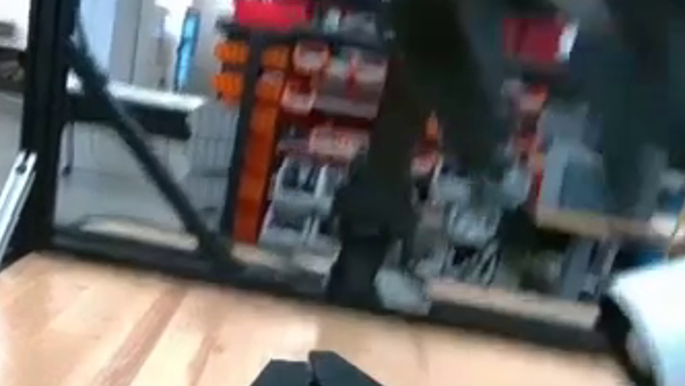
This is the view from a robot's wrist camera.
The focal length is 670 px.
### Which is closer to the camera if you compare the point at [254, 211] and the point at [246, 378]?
The point at [246, 378].

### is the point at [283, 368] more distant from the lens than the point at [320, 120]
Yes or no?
No

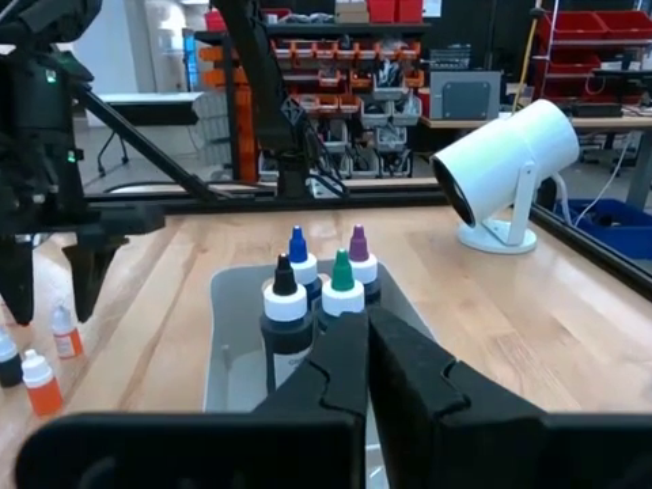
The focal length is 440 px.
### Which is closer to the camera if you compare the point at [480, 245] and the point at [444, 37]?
The point at [480, 245].

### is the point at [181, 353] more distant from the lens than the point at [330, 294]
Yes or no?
Yes

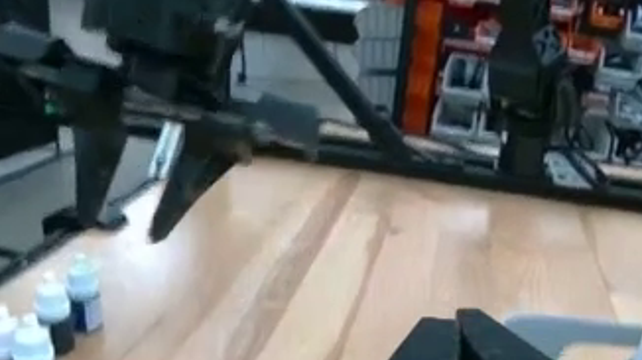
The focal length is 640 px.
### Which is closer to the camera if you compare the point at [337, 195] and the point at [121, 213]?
The point at [121, 213].

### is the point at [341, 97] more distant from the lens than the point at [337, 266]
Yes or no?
Yes

